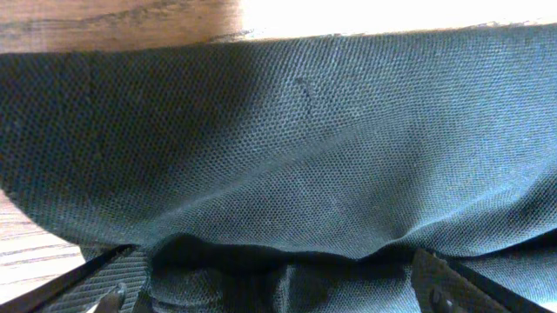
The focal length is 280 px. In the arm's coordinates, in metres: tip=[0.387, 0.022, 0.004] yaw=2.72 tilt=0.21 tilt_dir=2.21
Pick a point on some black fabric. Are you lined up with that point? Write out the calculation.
Black fabric: pixel (302, 156)
Spot straight below the gripper: (275, 250)
Offset right in the image ≈ 0.007 m
Offset up in the image ≈ 0.039 m
Image right, in the arm's axes = (cos(yaw), sin(yaw)) = (cos(2.72), sin(2.72)) = (-0.912, 0.409)
Image up, in the arm's axes = (-sin(yaw), cos(yaw)) = (-0.409, -0.912)
Move = offset right · image right + offset up · image up = 0.007 · (-0.912, 0.409) + 0.039 · (-0.409, -0.912) = (-0.022, -0.033) m
Goal = tip + move = (0.387, 0.022) + (-0.022, -0.033) = (0.365, -0.011) m
Length of the move = √((-0.022)² + (-0.033)²) = 0.040 m
Lined up (within 0.02 m)? 0.040 ≥ 0.02, so no
